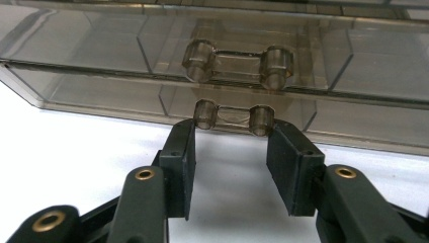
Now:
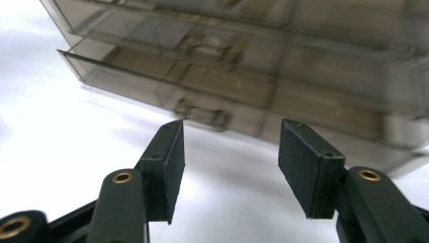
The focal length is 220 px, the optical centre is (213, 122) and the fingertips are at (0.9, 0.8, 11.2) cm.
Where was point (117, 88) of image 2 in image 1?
[95, 101]
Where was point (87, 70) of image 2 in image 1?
[47, 83]
